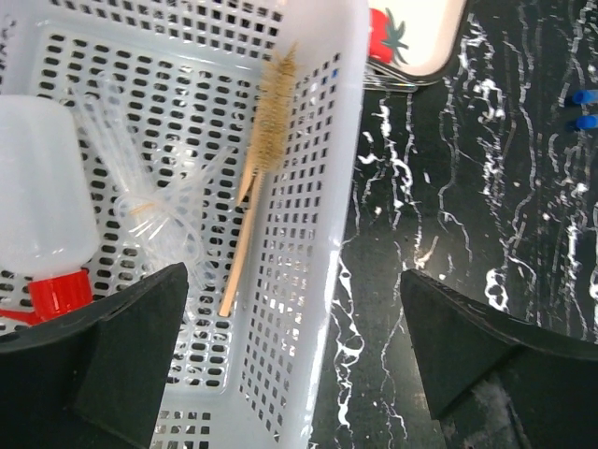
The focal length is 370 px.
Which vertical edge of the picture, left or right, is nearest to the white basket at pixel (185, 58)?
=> left
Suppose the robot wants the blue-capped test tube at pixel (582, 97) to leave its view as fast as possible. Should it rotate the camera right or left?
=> left
